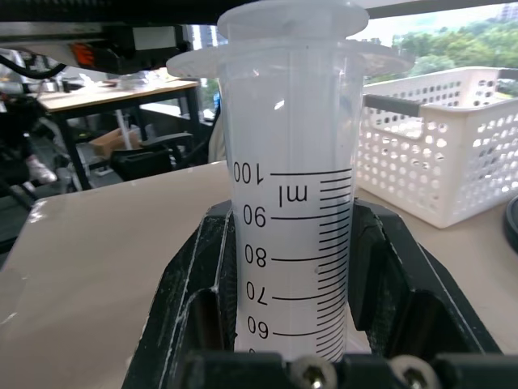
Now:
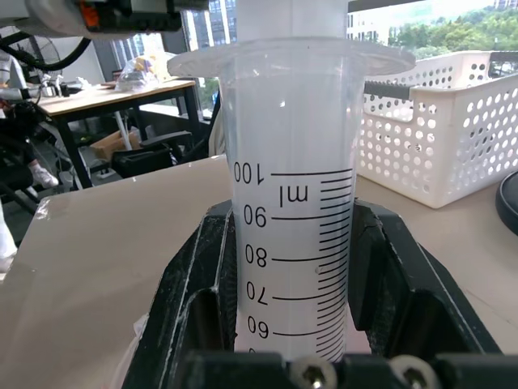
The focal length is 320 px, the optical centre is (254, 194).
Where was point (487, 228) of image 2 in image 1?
[494, 252]
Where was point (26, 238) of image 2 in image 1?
[18, 242]
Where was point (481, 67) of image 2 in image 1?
[489, 84]
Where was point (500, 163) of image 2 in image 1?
[507, 184]
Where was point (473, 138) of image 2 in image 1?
[482, 158]
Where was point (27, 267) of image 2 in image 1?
[20, 273]
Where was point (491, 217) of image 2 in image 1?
[498, 240]
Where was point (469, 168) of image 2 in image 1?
[476, 189]
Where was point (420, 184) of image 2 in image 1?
[426, 203]
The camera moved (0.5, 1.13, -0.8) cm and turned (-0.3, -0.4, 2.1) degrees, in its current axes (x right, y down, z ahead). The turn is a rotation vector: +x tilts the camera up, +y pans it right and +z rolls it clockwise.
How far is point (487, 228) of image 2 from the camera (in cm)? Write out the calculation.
In image 1: (494, 252)
Lens distortion: small
Without the rotation = (494, 252) rotated by (0.3, 0.4, -2.1) degrees = (499, 242)
Disparity in y = 242 - 228 = 14 px
Pixels from centre = 242 - 194 = 48 px
Depth = (focal length × move down - pixels from centre × move ahead) / disparity = (320 × 1.13 - 48 × (-0.8)) / 14 = (361.6 - (-38.4)) / 14 = 400 / 14 = 28.6 cm
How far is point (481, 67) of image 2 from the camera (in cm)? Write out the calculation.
In image 1: (489, 84)
Lens distortion: too large to triangulate
Depth ≈ 41.8 cm
